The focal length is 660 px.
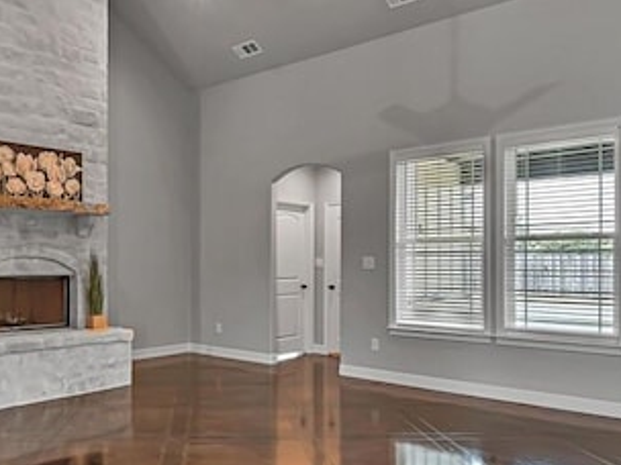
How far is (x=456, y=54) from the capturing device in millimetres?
6376

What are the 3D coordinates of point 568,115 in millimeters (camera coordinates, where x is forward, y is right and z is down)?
(5784, 2079, -947)

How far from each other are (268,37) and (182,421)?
4363mm

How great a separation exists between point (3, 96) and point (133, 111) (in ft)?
7.49

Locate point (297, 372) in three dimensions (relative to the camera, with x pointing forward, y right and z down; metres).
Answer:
(7.21, -0.17, 1.56)

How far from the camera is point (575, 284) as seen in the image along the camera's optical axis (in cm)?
575

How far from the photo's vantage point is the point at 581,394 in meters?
5.63

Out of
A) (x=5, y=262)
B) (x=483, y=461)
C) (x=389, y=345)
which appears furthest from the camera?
(x=389, y=345)

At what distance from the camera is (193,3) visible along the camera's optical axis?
23.2 feet

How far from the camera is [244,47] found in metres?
7.56

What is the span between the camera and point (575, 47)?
578 cm

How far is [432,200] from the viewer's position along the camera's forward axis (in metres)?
6.56

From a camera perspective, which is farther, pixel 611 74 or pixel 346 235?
pixel 346 235

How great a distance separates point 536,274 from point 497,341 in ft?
2.23

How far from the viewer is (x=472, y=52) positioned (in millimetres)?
6282

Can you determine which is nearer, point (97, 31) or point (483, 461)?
point (483, 461)

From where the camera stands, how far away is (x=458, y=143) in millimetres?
6336

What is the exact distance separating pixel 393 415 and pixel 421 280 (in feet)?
5.55

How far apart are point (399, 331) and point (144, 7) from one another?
14.9ft

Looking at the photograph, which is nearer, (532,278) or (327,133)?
(532,278)

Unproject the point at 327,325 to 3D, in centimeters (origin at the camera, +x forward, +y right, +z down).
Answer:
(888, 20, 127)

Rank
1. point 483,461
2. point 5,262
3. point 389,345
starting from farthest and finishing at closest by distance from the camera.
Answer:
point 389,345, point 5,262, point 483,461

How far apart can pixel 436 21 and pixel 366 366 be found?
343cm
